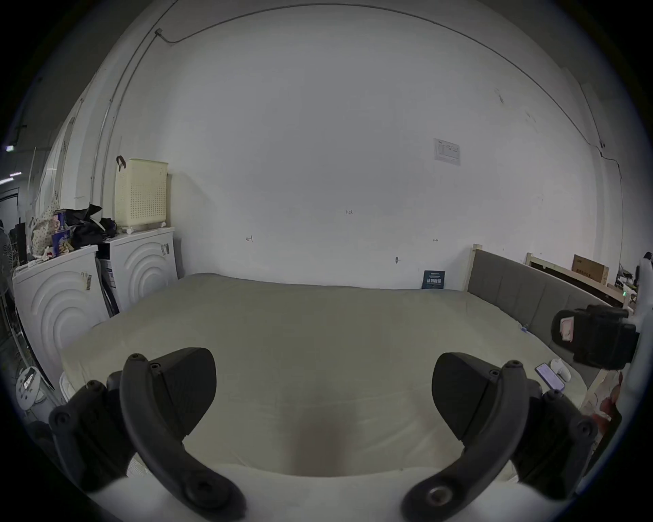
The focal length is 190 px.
distance the spot at pixel column 423, row 166 and the spot at pixel column 179, row 305
(in inches) Number only.
Answer: 64.1
What's the camera's distance to the spot at pixel column 201, row 206 in inches? Number only.
Answer: 45.7
What's the z-distance of the spot at pixel column 179, row 305 from the camera in inches? Number only.
Answer: 29.5
What's the camera's distance to the spot at pixel column 458, row 287 in inches? Number only.
Answer: 48.7
Please determine how far apart the spot at pixel column 418, row 260 and the spot at pixel column 201, row 206 are. (in inches) Number only.
Answer: 61.9
How far is the spot at pixel column 353, row 231 from me, looking through this camera in inches? Number only.
Answer: 46.3
